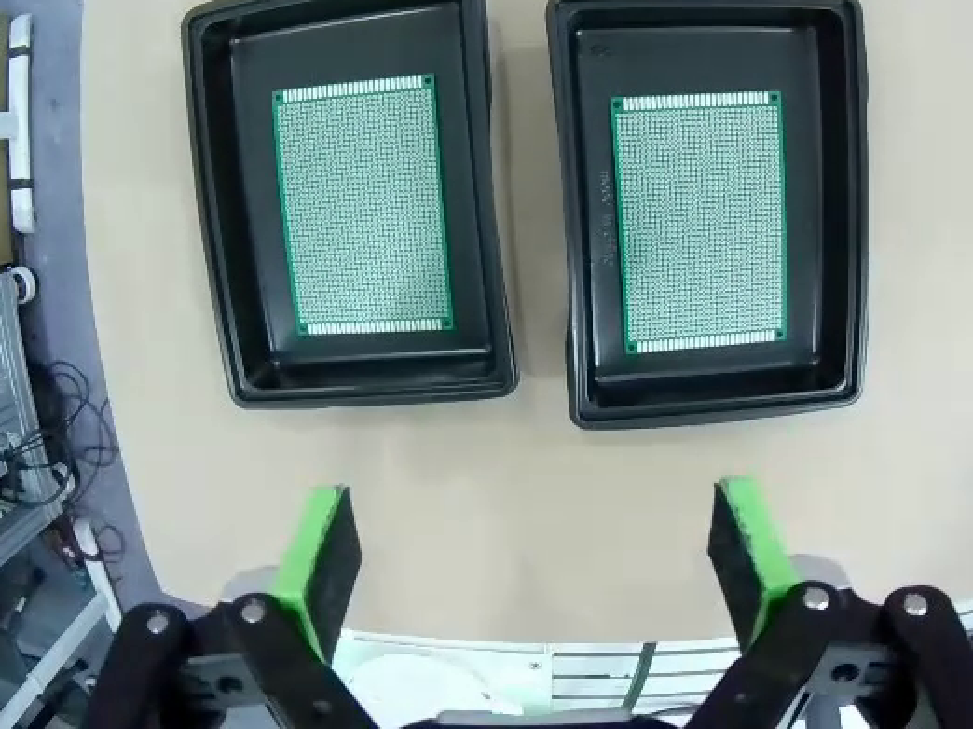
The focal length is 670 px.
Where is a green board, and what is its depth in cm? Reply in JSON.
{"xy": [701, 159], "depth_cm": 29.7}
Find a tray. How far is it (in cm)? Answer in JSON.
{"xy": [716, 71], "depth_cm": 28.7}
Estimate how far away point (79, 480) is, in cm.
138.4
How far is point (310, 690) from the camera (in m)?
0.087
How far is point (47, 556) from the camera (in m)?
1.469
